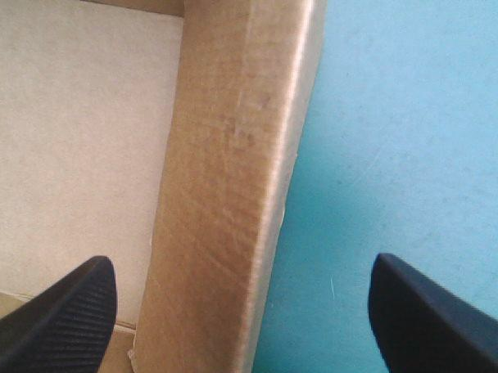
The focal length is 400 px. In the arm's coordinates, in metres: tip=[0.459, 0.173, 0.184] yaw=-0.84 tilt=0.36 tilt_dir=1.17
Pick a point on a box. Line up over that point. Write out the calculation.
Box: pixel (133, 127)
Where the gripper would land: (264, 231)
Error right in the image ≈ -0.072 m
Error up in the image ≈ 0.054 m
Image right, in the arm's axes = (cos(yaw), sin(yaw)) = (cos(-0.84), sin(-0.84)) = (0.667, -0.745)
Image up, in the arm's axes = (-sin(yaw), cos(yaw)) = (0.745, 0.667)
Move = error right × image right + error up × image up = -0.072 × (0.667, -0.745) + 0.054 × (0.745, 0.667) = (-0.008, 0.090) m
Goal = tip + move = (0.459, 0.173) + (-0.008, 0.090) = (0.451, 0.263) m
Distance to move = √((-0.008)² + 0.090²) = 0.090 m
Lined up before moving (within 0.02 m)? 0.090 ≥ 0.02, so no
